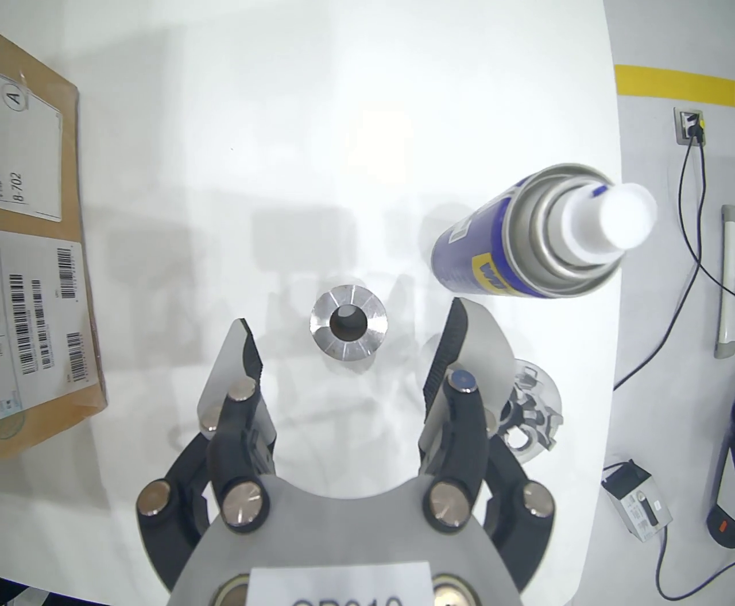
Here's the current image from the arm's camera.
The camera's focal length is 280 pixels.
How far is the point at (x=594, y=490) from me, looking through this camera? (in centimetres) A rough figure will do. 19 cm
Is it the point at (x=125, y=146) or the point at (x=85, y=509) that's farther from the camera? The point at (x=85, y=509)
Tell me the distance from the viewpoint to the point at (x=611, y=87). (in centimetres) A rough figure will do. 16 cm
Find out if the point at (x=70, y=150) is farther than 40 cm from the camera Nope
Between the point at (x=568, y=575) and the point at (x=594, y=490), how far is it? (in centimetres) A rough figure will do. 8 cm
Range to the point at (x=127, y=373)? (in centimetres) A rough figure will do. 20 cm
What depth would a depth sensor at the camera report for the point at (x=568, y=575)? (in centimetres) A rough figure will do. 20 cm
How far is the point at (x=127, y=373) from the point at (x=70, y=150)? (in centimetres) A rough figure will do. 16 cm
